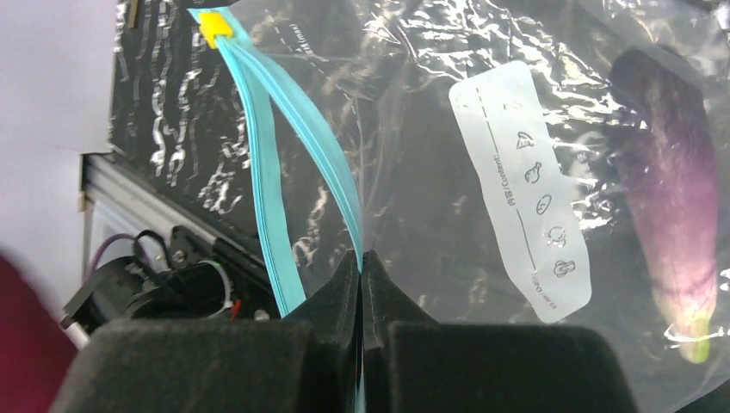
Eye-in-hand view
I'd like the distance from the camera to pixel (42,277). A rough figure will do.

about 0.59 meters

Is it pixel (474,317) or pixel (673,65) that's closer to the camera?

pixel (673,65)

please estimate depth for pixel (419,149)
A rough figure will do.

about 0.31 meters

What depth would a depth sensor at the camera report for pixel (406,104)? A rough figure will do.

about 0.31 meters

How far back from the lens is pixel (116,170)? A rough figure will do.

about 0.55 meters

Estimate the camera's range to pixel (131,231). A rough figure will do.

about 0.55 meters

